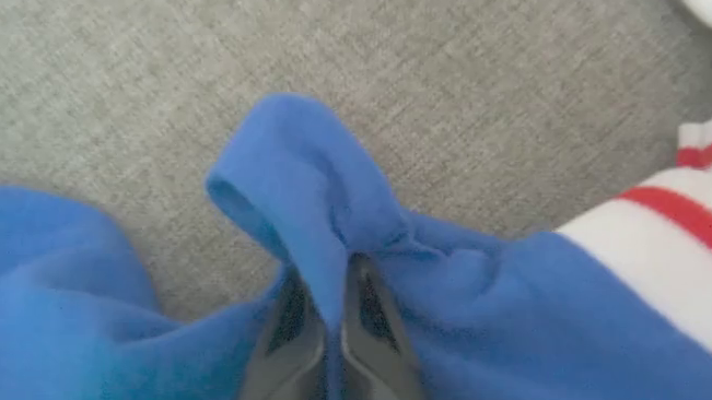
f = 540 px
Input: Where along the depth axis is the spot at 203,273, counting from the camera, in millimetres?
Output: 117
Input: depth of the spot at 208,221
Use millimetres.
Output: 119
Input: i need the depth for the spot at 182,281
Use millimetres.
Output: 118
